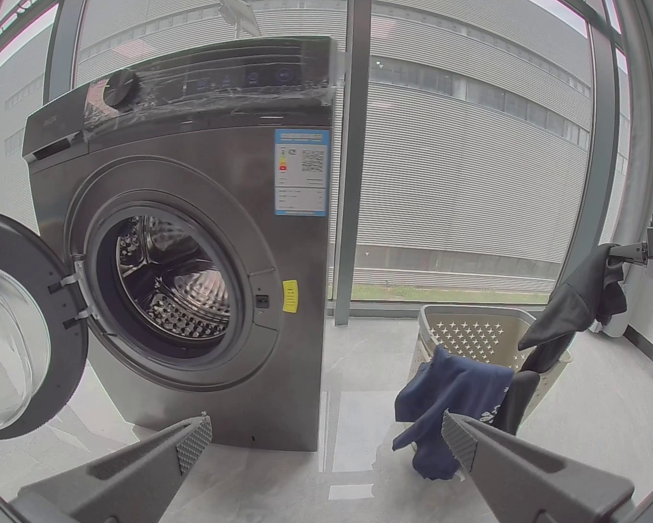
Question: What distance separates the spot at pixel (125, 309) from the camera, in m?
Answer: 0.449 meters

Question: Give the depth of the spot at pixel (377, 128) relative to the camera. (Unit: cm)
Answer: 101.6 centimeters

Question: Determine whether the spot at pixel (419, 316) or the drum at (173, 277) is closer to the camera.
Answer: the drum at (173, 277)

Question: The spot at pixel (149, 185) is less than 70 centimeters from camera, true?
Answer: yes

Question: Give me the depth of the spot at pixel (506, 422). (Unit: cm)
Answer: 39.4 centimeters

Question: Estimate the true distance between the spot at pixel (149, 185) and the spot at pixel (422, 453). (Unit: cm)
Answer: 76.6 centimeters

